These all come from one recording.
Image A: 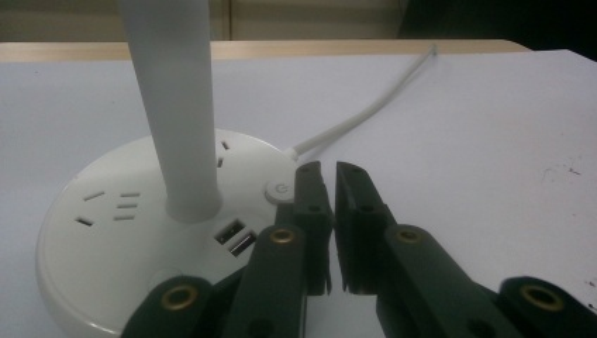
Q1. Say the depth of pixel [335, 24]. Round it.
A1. 147 cm

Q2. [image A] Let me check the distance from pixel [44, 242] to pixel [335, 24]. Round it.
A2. 156 cm

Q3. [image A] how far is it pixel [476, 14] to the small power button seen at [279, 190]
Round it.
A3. 127 cm

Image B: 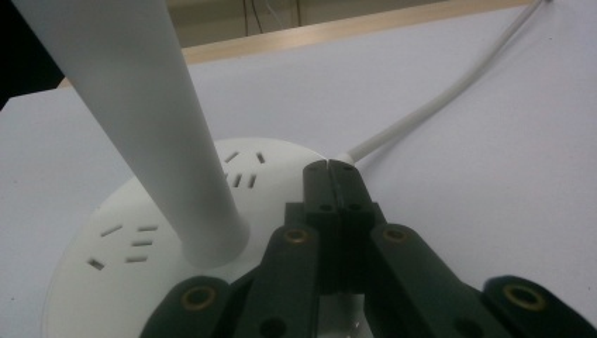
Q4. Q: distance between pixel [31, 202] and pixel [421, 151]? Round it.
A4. 23 cm

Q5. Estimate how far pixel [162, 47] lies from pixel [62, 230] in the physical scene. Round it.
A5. 15 cm

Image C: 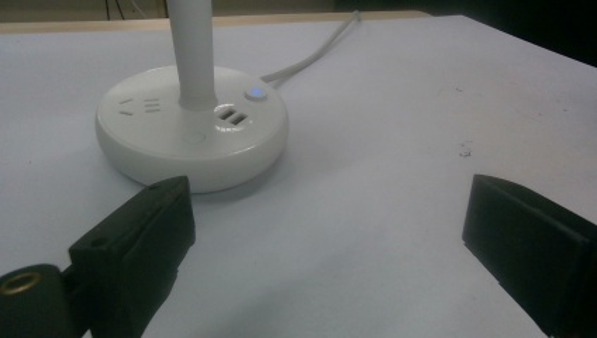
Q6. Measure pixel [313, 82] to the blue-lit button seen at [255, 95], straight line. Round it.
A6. 11 cm

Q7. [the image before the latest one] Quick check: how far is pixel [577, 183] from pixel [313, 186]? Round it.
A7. 14 cm

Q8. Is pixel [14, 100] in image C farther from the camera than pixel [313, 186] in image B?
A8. yes

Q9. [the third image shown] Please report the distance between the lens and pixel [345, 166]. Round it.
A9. 22 cm

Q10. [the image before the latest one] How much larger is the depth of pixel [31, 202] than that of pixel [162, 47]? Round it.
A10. 12 cm

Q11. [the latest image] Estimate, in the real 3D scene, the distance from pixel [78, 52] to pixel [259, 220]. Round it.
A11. 25 cm

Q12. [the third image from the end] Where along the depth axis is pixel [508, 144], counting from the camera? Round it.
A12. 26 cm

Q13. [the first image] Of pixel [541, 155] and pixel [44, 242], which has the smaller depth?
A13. pixel [44, 242]

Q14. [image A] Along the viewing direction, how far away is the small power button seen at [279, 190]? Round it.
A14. 14 cm

